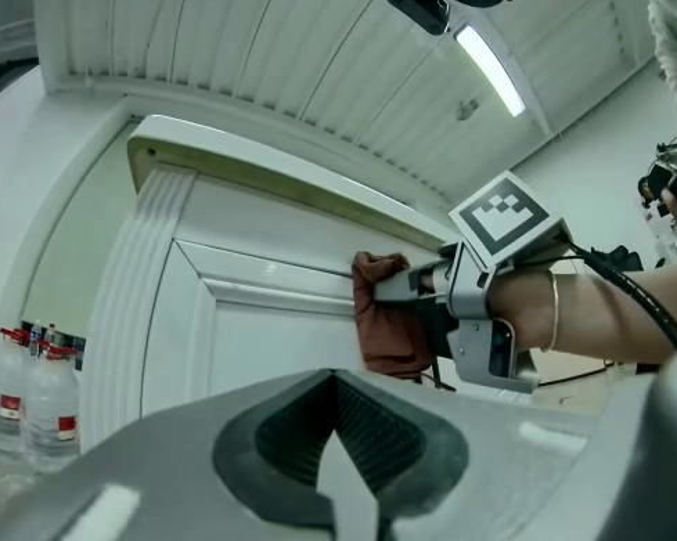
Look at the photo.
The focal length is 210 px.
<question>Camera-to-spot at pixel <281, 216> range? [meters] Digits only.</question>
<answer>0.24</answer>
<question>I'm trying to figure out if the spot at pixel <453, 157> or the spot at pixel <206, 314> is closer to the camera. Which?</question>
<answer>spot at pixel <206, 314></answer>
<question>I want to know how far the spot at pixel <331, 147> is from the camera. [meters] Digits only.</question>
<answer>2.10</answer>
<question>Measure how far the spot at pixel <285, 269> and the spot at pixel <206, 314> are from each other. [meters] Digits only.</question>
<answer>0.09</answer>
